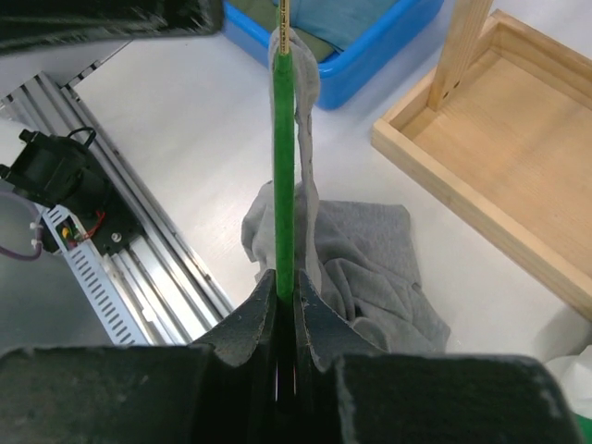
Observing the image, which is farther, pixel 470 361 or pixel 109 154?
pixel 109 154

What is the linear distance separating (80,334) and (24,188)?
20.7 centimetres

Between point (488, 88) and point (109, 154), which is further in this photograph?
point (109, 154)

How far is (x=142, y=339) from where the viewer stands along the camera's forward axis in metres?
0.471

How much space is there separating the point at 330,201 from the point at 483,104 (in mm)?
245

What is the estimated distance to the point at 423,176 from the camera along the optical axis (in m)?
0.448

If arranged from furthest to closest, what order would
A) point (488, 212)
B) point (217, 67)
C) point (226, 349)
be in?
1. point (217, 67)
2. point (488, 212)
3. point (226, 349)

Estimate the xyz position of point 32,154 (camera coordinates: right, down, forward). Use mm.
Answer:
(-299, -81, 406)

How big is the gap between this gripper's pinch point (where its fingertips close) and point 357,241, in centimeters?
29.6

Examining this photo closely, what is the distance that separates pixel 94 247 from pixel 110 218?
47 millimetres

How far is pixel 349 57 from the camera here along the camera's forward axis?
40.3cm

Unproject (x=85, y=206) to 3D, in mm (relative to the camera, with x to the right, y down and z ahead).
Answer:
(-297, -26, 507)

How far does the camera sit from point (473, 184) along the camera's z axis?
0.457m

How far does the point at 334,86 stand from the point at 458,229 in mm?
237

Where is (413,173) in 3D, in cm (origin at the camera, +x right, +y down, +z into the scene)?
(15.0, -6.6, 46.2)

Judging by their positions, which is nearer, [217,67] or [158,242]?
[158,242]

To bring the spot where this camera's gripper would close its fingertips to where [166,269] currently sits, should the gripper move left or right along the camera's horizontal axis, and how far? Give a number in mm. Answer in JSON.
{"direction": "left", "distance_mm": 173}

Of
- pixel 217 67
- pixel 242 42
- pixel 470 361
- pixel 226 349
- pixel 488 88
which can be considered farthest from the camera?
pixel 217 67

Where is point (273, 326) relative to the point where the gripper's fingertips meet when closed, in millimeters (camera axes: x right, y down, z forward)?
(-2, 5, -58)

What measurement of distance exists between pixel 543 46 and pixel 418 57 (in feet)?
0.509

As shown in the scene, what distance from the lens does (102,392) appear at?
3.1cm

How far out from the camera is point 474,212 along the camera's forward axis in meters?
0.412

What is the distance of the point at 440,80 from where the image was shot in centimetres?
44.3

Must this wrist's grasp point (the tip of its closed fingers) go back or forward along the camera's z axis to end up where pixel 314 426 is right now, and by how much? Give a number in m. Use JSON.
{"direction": "back", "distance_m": 0.096}

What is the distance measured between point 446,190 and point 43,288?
1.866 feet

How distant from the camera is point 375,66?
19.79 inches

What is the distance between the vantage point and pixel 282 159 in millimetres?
114
